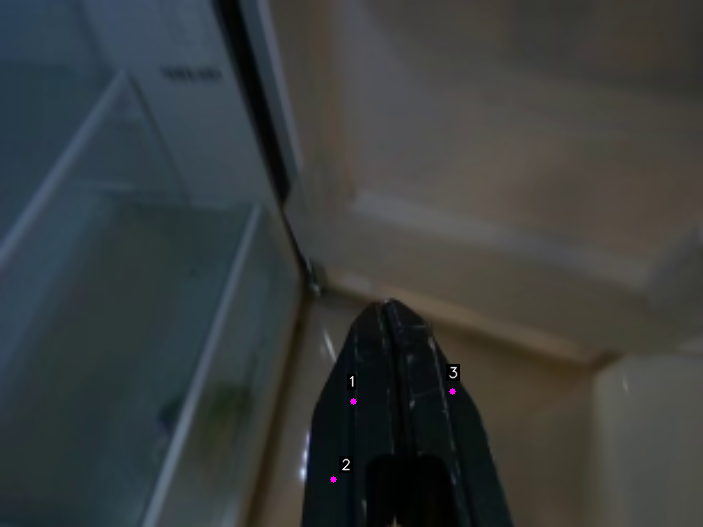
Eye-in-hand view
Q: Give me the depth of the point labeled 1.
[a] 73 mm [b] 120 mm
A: a
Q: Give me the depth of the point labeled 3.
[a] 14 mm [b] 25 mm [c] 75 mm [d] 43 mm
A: c
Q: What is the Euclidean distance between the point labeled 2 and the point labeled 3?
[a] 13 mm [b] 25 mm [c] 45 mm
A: b
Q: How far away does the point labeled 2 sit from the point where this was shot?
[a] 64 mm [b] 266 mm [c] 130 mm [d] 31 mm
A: a
